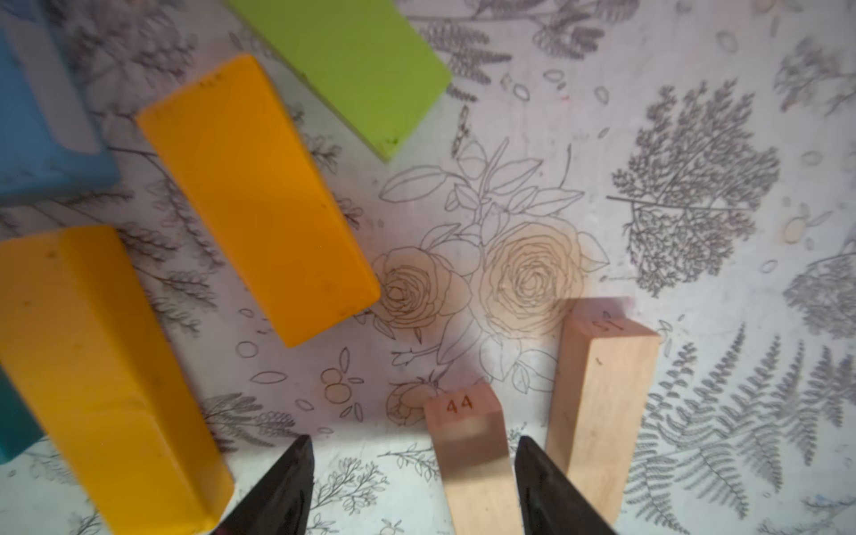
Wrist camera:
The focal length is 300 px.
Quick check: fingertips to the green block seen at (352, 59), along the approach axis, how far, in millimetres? 19 millimetres
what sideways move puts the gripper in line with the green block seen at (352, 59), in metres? 0.015 metres to the left
